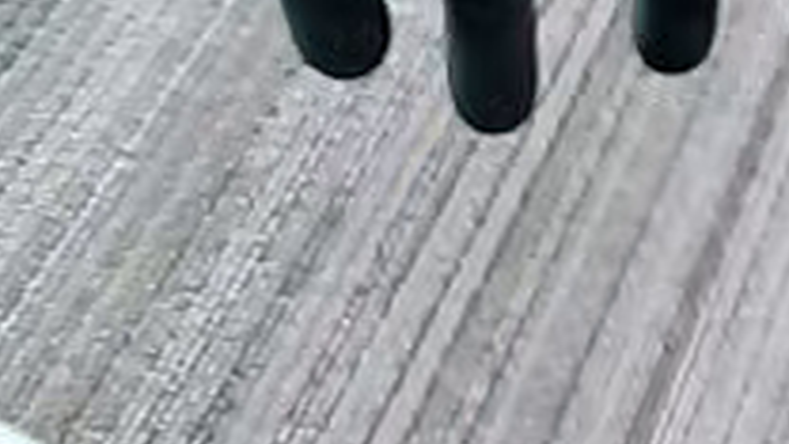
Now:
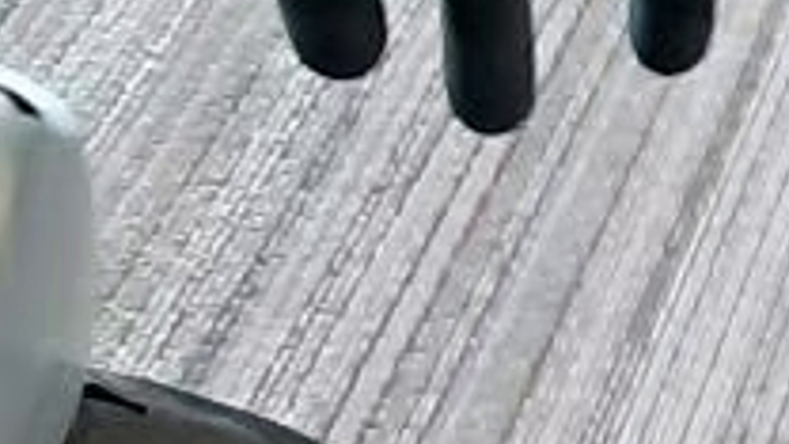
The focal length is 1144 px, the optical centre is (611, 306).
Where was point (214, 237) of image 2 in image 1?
[188, 348]
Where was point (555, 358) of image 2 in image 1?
out of view
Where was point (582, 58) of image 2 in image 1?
[576, 146]
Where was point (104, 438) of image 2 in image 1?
out of view
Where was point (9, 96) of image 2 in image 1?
moved
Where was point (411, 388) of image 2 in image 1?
out of view
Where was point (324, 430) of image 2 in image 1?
out of view
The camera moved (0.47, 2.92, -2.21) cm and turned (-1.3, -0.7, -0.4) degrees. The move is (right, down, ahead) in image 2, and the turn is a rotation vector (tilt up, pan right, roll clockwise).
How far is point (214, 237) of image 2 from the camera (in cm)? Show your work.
In image 1: (188, 348)
Lens distortion: small
With the camera's turn undone = (188, 348) rotated by (1.3, 0.7, 0.4) degrees = (204, 319)
Parallax in y = 319 − 237 = 82 px
Pixels from centre = 319 − 306 = 13 px
Depth = (focal length × move down − pixels from centre × move ahead) ÷ parallax = (1144 × 2.92 − 13 × (-2.21)) ÷ 82 = (3340.48 − (-28.73)) ÷ 82 = 3369.21 ÷ 82 = 41.1 cm
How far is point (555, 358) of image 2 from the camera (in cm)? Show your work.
In image 1: out of view, so can't triangulate
Depth by eye ≈ 43.4 cm
